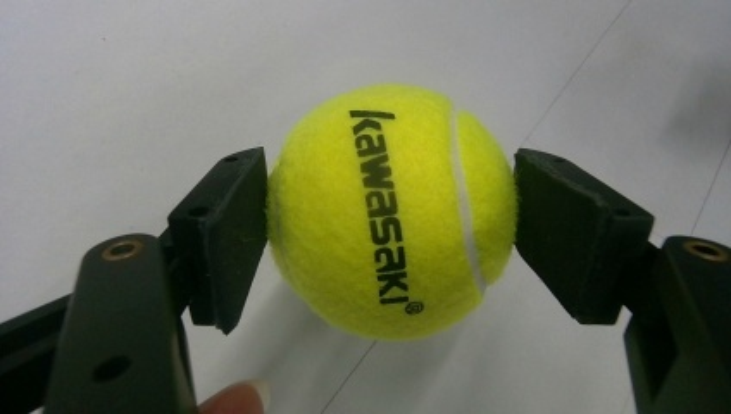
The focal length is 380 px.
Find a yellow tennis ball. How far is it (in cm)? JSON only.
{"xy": [392, 211], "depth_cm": 6.8}
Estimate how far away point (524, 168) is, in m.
0.098
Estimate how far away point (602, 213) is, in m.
0.074
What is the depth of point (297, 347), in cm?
13.6
